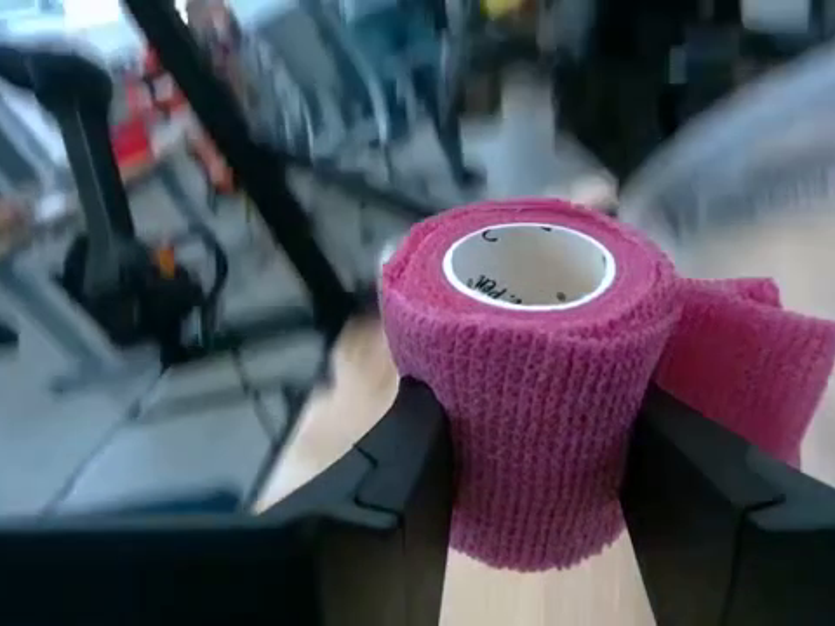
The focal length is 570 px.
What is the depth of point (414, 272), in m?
0.095
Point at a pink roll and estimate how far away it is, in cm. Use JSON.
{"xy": [533, 313], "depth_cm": 8.3}
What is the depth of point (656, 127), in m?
0.250
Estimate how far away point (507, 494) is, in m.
0.091
